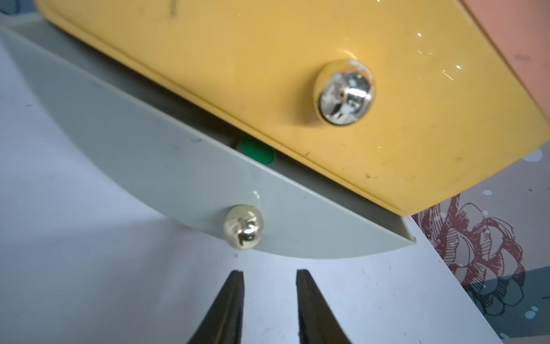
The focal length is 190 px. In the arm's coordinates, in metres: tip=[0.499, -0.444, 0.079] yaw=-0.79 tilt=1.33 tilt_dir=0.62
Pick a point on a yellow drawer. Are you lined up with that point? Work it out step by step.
Yellow drawer: pixel (453, 119)
Going straight down, the gripper lands at: (223, 307)
Offset right in the image ≈ 0.027 m
Offset up in the image ≈ 0.032 m
Image right, in the arm's axes = (cos(yaw), sin(yaw)) = (cos(-0.79), sin(-0.79)) = (0.704, -0.710)
Image up, in the arm's axes = (-sin(yaw), cos(yaw)) = (0.710, 0.704)
Move = offset right · image right + offset up · image up = 0.027 · (0.704, -0.710) + 0.032 · (0.710, 0.704) = (0.042, 0.003) m
Target = tip + move = (0.499, -0.444) + (0.042, 0.003) = (0.541, -0.441) m
Length of the move = √(0.042² + 0.003²) = 0.042 m
Lined up (within 0.02 m)? 0.042 ≥ 0.02, so no
